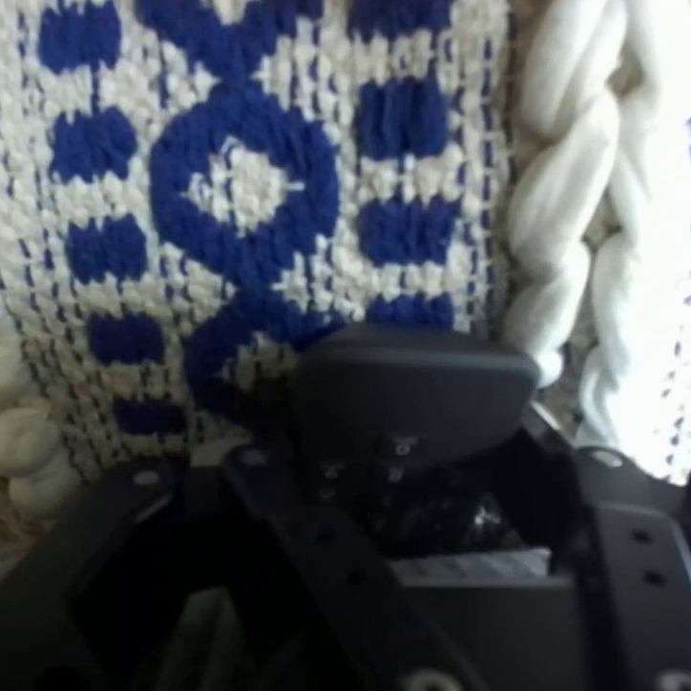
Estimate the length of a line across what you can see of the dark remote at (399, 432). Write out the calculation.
Physical size ~ 4.4 cm
Edge pixels: (291, 393), (487, 465)
Size in pixels = sqrt((487 - 291)**2 + (465 - 393)**2) = 209 px
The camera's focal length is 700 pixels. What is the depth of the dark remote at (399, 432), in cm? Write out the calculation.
Distance from the camera = focal length * physical size / size in pixels = 700 * 4.4 / 209 = 14.7 cm
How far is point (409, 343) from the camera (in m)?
0.14
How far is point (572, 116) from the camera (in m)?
0.12
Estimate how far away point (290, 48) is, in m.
0.14
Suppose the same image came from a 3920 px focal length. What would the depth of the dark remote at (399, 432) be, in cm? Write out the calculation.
Distance from the camera = focal length * physical size / size in pixels = 3920 * 4.4 / 209 = 82.5 cm
